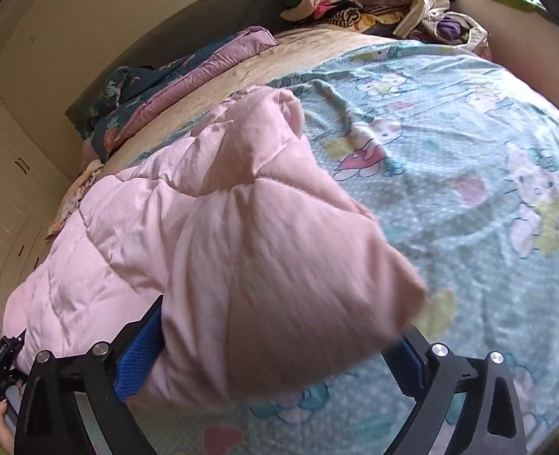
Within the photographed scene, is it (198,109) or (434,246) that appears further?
(198,109)

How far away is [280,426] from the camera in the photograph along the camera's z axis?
11.0cm

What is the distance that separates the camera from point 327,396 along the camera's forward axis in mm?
114

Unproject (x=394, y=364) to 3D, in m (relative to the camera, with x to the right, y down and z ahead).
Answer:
(0.047, 0.054, 0.075)

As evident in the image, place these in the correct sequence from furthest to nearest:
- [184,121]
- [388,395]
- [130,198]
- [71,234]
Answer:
[184,121]
[71,234]
[130,198]
[388,395]

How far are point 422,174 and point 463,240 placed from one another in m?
0.065

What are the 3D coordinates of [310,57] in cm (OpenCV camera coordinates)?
(9.5, -49.3, 55.5)

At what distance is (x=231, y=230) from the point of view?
2.64 inches

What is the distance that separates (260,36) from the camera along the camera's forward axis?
2.993 ft

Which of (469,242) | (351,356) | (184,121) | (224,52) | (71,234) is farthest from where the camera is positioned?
(224,52)

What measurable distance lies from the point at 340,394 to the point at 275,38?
1.562 m

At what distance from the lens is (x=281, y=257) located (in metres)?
0.055

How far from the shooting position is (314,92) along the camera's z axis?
360 millimetres

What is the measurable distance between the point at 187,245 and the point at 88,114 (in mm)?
1839

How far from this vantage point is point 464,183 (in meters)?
0.143

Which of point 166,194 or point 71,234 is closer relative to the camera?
point 166,194

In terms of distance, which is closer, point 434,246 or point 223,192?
point 223,192

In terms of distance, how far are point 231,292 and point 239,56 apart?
123.9 centimetres

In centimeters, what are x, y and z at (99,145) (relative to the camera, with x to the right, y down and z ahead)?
(-109.8, -51.1, 108.3)

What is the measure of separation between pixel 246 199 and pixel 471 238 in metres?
0.152

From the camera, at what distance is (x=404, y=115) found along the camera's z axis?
0.225 m

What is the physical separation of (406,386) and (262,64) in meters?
0.926

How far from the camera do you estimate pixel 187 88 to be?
98.6cm
